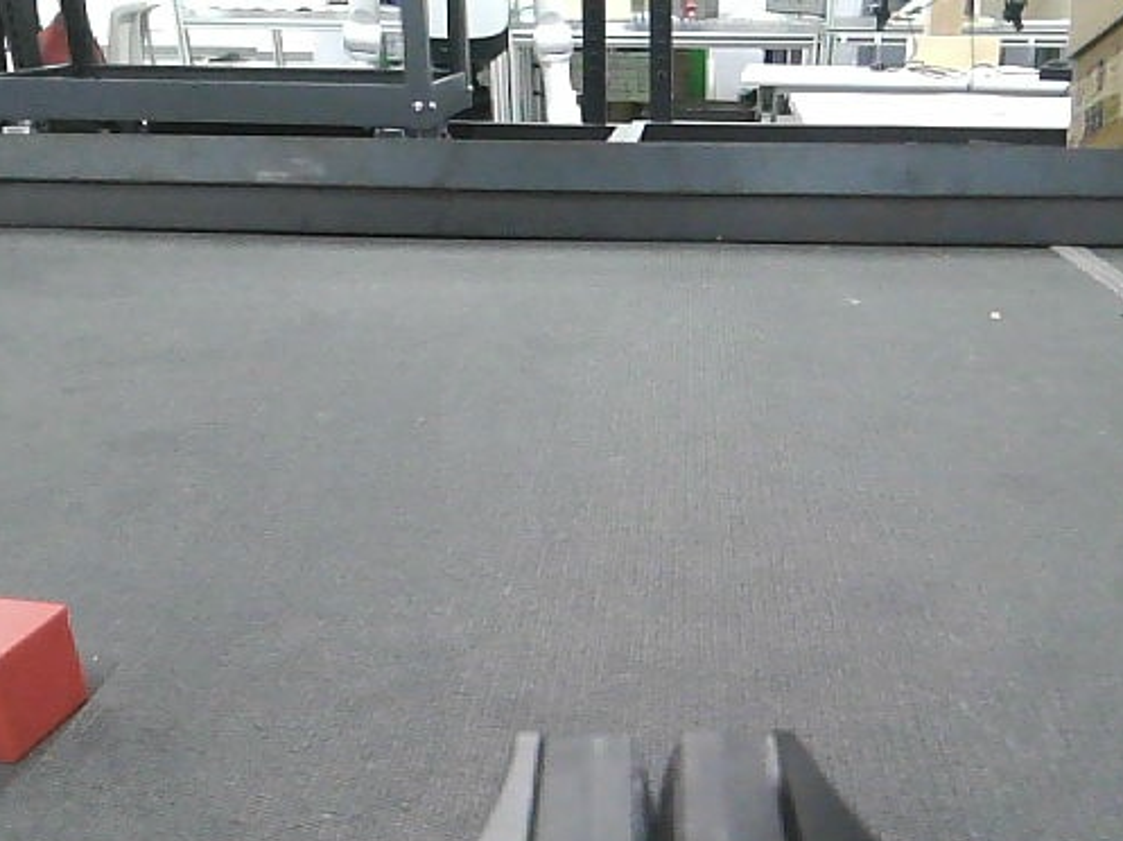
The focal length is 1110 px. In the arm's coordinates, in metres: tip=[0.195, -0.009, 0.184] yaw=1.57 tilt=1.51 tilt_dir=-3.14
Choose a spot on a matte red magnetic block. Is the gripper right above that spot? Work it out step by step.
Matte red magnetic block: pixel (3, 679)
Going straight down, the gripper lands at: (644, 784)
Offset right in the image ≈ -0.186 m
Offset up in the image ≈ 0.181 m
Image right, in the arm's axes = (cos(yaw), sin(yaw)) = (cos(1.57), sin(1.57)) = (0.001, 1.000)
Image up, in the arm's axes = (-sin(yaw), cos(yaw)) = (-1.000, 0.001)
Move = offset right × image right + offset up × image up = -0.186 × (0.001, 1.000) + 0.181 × (-1.000, 0.001) = (-0.181, -0.186) m
Goal = tip + move = (0.195, -0.009) + (-0.181, -0.186) = (0.014, -0.195) m
Distance to move = √((-0.181)² + (-0.186)²) = 0.260 m
Lined up (within 0.02 m)? 0.260 ≥ 0.02, so no
